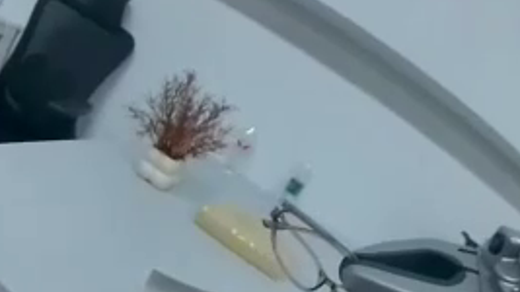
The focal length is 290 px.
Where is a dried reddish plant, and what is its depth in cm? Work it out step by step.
Position in the image: (182, 123)
Edges: (154, 93), (221, 150)
Size in the image = √((221 - 154)² + (150 - 93)²) = 88 px
Physical size ≈ 20.2 cm
Distance = focal length · physical size / size in the image = 290 · 20.2 / 88 = 66.6 cm
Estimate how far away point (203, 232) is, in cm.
60.4
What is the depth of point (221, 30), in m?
1.129
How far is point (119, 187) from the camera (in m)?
0.552
